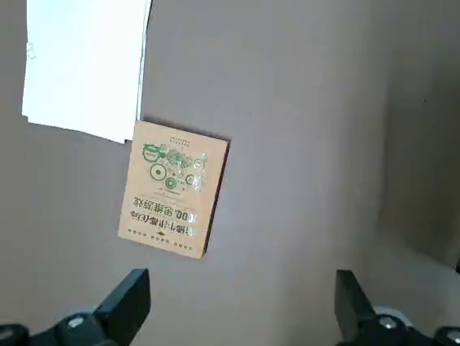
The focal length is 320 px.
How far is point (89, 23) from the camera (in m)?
0.561
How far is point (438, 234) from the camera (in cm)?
57.1
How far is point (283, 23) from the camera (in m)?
0.531
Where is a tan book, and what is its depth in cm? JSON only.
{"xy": [175, 165], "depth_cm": 57.4}
